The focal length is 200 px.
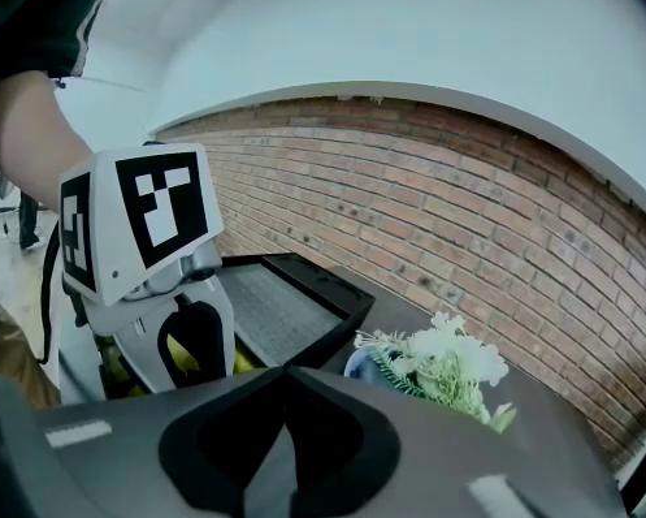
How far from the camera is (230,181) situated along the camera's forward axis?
1.192 metres

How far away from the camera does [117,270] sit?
0.056m

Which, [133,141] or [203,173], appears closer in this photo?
[203,173]

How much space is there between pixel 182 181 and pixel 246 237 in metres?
1.112

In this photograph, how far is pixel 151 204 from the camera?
0.226 ft

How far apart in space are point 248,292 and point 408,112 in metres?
0.833

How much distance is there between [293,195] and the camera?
36.79 inches

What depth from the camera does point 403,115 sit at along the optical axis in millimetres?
654

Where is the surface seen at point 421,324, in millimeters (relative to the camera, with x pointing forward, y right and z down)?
(542, 293, 186)

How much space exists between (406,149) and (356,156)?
0.194 meters

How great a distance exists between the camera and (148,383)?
8.0 centimetres

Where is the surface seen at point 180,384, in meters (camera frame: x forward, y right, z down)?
(0.100, -0.099, 0.090)

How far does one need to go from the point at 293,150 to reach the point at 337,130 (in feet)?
0.812

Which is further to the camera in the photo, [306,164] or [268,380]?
[306,164]

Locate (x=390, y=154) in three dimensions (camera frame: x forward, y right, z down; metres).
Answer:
(0.698, 0.261, -0.391)

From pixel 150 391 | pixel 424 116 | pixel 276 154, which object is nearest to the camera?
pixel 150 391

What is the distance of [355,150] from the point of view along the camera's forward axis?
76.5 centimetres

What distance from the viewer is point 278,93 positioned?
81.1 centimetres

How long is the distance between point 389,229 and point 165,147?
28.60 inches

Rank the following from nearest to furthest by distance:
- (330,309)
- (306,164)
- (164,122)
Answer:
(330,309)
(306,164)
(164,122)

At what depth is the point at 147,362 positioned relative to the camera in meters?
0.084

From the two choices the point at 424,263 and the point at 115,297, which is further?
the point at 424,263

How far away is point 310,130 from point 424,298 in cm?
87.5
